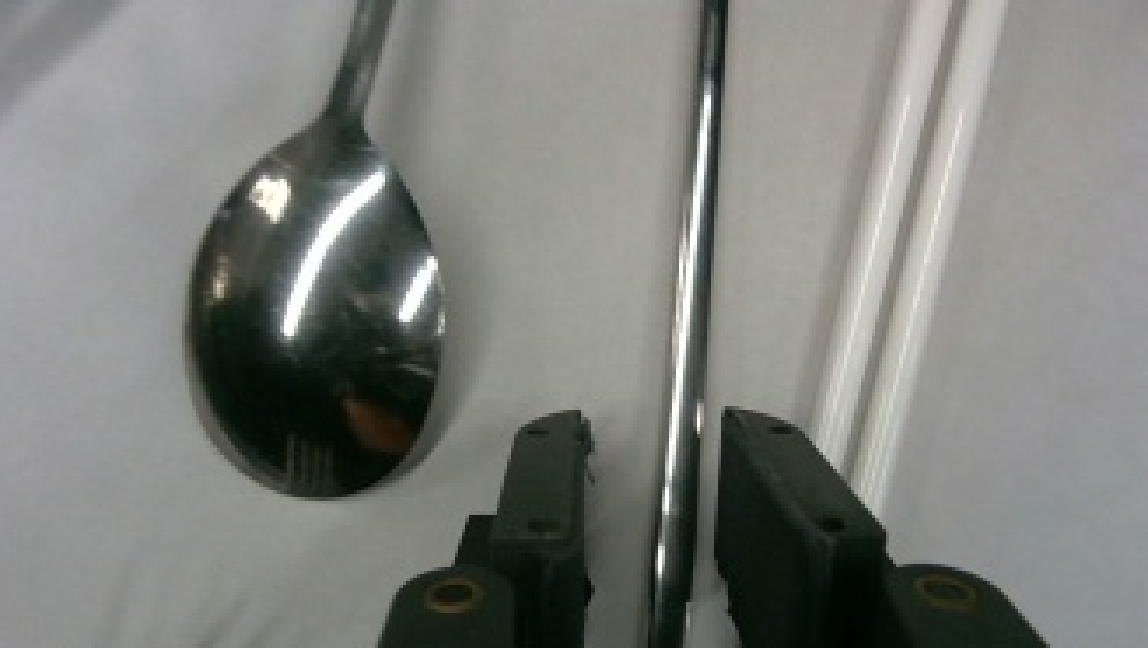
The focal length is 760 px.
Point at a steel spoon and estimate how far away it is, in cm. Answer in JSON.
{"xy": [316, 288], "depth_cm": 10.5}
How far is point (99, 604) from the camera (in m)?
0.11
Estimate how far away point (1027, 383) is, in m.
0.12
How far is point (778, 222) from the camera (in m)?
0.12
